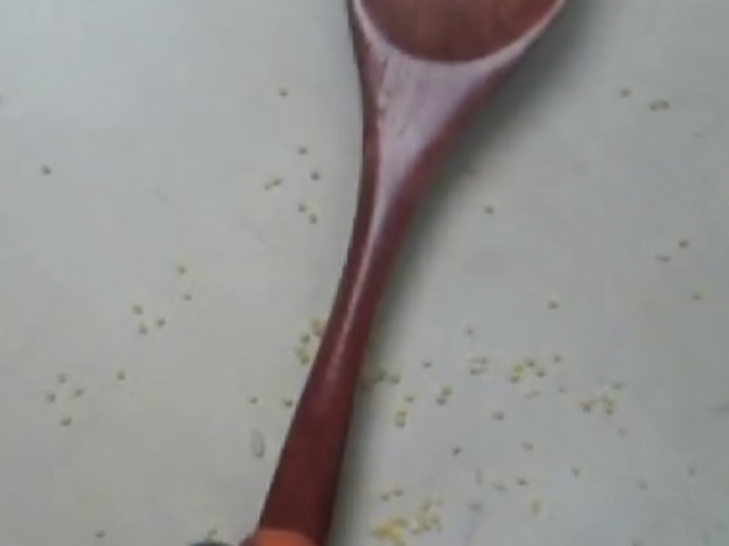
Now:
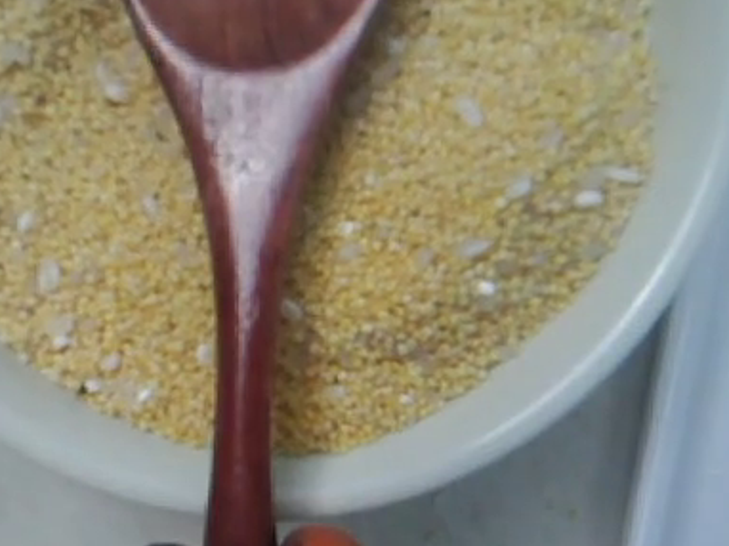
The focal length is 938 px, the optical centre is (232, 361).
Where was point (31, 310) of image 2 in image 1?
out of view
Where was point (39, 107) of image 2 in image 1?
out of view
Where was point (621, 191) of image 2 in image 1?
out of view
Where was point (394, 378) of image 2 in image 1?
out of view
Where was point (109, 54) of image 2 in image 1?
out of view
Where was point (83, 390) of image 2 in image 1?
out of view
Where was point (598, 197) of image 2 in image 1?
out of view
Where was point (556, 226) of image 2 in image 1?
out of view
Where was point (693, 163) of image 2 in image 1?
out of view
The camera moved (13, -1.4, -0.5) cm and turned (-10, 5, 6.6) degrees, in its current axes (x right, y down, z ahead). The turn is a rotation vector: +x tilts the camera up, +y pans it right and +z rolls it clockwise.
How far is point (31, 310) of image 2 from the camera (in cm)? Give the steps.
Same point in image 1: out of view, so can't triangulate
Depth ≈ 13.7 cm
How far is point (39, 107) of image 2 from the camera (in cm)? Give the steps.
Same point in image 1: out of view, so can't triangulate
Depth ≈ 13.6 cm
